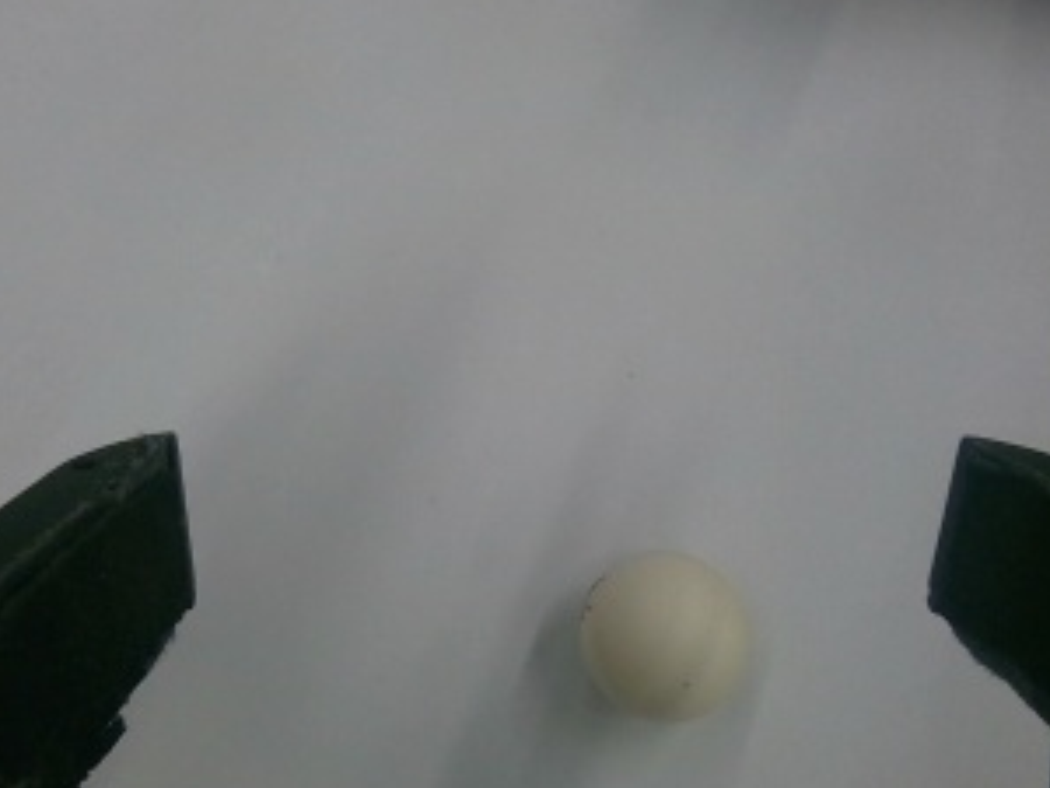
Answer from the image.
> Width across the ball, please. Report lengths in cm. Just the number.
3.9
